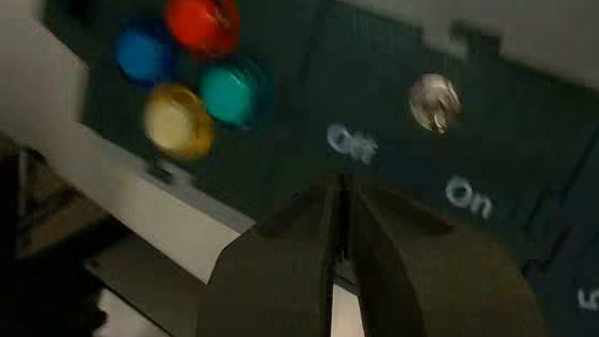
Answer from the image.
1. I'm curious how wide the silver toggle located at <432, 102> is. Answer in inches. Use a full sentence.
The span of the silver toggle located at <432, 102> from edge to edge is 0.7 in.
